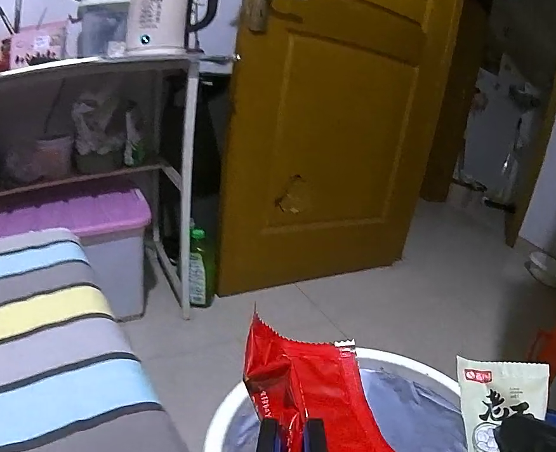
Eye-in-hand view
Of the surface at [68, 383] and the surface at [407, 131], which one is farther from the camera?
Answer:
The surface at [407, 131].
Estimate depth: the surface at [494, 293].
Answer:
About 5.1 feet.
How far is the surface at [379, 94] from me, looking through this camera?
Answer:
About 4.0 feet.
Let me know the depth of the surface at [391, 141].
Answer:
About 4.3 feet.
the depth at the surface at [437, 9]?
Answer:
About 3.8 feet.
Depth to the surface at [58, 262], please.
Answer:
About 1.1 feet.
